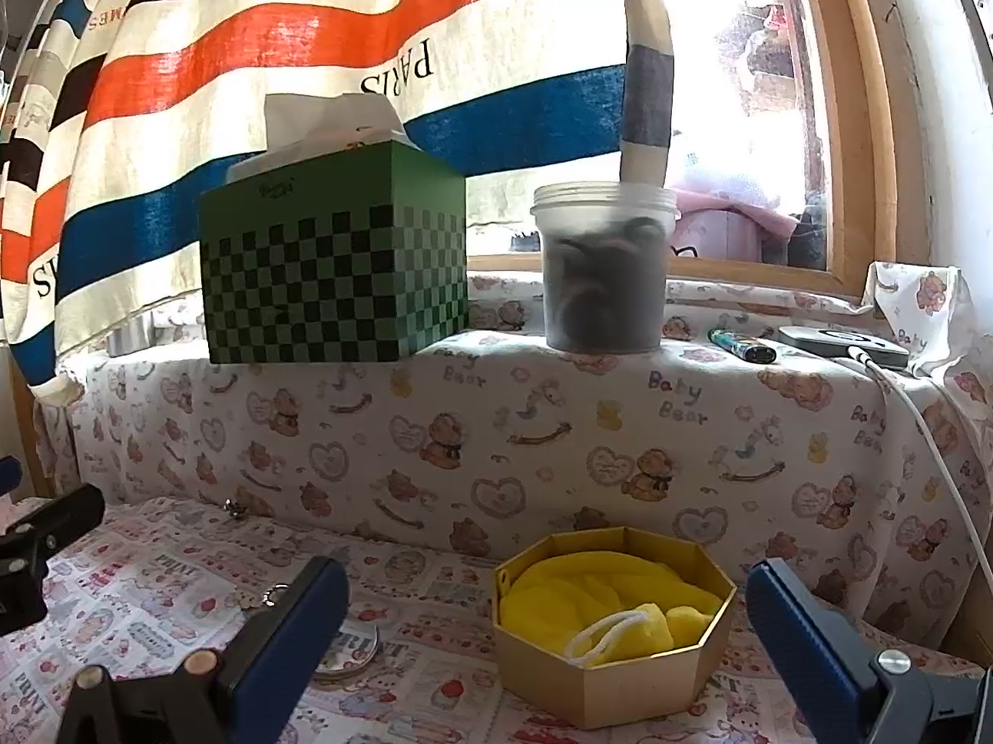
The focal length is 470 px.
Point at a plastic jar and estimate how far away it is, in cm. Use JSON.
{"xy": [605, 237], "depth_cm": 26.1}
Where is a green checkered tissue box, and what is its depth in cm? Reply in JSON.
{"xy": [341, 254], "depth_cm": 24.6}
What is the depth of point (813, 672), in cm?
6.9
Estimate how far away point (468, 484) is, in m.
0.30
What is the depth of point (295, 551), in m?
0.31
